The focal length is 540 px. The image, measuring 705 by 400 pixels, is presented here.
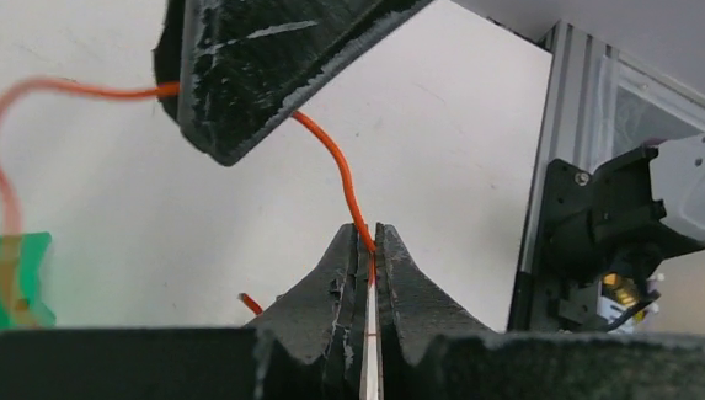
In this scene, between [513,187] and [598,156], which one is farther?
[598,156]

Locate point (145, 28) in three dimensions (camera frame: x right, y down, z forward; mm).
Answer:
(-178, -148, 461)

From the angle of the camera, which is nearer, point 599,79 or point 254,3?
point 254,3

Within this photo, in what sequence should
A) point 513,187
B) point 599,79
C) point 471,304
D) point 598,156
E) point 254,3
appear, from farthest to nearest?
point 599,79 > point 598,156 > point 513,187 > point 471,304 > point 254,3

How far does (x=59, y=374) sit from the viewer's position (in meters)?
0.033

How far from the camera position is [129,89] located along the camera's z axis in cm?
43.8

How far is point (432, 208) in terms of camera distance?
483mm

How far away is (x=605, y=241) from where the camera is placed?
0.410 meters

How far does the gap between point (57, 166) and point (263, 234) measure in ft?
0.517

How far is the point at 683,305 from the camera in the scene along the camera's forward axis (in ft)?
1.742

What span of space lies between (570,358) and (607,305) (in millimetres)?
535

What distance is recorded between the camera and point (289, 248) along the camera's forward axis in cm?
42.9

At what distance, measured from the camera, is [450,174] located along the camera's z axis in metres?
0.503

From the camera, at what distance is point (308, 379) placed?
1.76 inches

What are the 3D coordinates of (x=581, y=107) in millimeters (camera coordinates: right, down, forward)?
(263, -106, 596)

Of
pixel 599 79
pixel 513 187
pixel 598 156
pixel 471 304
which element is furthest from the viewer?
pixel 599 79

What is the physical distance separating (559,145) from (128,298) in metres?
0.438

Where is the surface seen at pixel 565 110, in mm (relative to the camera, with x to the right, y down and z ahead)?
(240, -101, 584)

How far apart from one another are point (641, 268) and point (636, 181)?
77 mm

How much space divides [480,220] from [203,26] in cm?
43.3

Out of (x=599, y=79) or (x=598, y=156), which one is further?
(x=599, y=79)

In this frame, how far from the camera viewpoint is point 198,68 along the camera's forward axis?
0.092m
